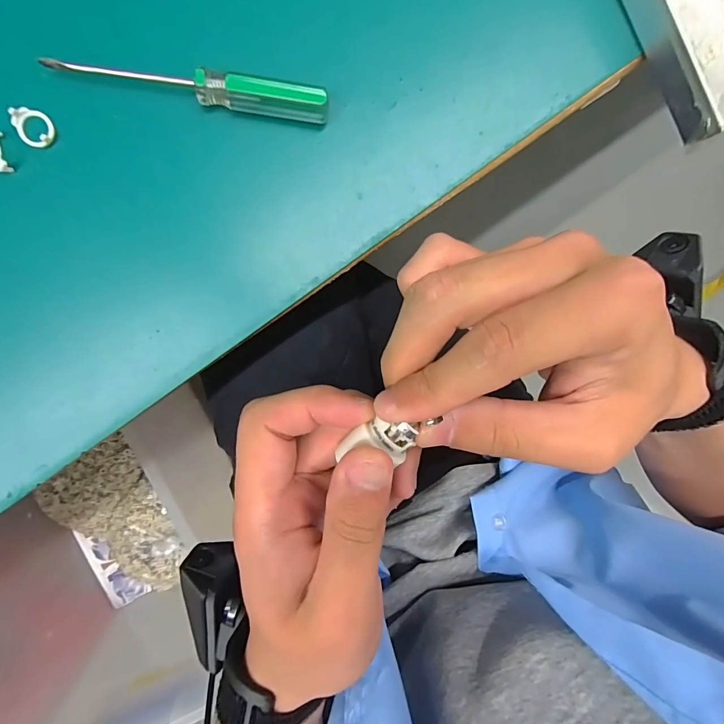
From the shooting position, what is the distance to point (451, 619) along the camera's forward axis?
239 millimetres

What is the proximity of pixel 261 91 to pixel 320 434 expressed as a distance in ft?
0.489

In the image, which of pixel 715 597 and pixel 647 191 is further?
pixel 647 191

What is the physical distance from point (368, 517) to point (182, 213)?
0.403 metres

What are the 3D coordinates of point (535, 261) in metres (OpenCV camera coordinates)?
(0.056, -0.032, 0.124)

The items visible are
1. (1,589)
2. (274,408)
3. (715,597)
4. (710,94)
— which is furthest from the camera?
(1,589)

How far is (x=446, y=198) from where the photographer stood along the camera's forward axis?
19.9 cm

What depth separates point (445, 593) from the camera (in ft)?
0.862

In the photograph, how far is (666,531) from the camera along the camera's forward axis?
234 millimetres

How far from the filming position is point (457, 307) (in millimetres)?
120

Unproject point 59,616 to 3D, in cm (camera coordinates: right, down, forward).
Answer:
(-63.5, 53.5, 80.9)

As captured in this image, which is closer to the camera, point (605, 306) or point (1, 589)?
point (605, 306)

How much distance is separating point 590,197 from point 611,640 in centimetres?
114.8

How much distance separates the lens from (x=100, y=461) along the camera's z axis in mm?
807

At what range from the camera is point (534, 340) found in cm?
10.8

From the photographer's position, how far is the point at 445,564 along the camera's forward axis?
0.282m

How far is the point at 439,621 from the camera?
0.800 feet

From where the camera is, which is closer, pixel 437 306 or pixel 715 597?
pixel 437 306

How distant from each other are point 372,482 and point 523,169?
111.4 cm

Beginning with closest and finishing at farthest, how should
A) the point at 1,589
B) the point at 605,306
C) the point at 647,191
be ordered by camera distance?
the point at 605,306 → the point at 1,589 → the point at 647,191

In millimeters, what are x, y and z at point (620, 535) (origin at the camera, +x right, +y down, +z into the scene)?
(169, 113, 251)

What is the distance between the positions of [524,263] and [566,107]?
12.9cm
